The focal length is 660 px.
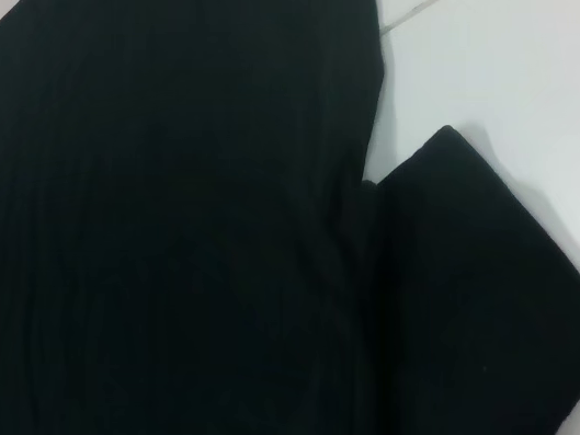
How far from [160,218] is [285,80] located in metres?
0.10

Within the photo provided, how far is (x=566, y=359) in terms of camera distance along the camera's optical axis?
0.667 ft

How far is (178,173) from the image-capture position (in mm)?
352

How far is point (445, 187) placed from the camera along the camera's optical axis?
254 millimetres

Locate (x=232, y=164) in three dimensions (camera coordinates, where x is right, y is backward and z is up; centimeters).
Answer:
(-2.8, -32.7, 2.6)

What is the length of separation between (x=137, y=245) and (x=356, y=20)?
0.16m

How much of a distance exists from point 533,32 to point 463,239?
88 mm

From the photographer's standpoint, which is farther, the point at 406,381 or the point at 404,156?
the point at 404,156

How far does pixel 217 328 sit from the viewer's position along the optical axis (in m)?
0.29

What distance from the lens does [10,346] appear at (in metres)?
0.38

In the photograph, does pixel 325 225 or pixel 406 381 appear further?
pixel 325 225

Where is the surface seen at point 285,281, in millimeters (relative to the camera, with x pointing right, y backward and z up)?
(-2, -273, -26)

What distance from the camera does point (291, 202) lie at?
291mm

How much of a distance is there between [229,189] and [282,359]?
9.7 cm

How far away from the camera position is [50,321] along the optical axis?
36.6 cm

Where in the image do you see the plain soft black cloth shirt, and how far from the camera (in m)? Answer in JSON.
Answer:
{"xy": [177, 227], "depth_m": 0.333}

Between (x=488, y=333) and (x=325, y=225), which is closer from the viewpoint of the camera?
(x=488, y=333)

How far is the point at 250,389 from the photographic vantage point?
0.26 metres
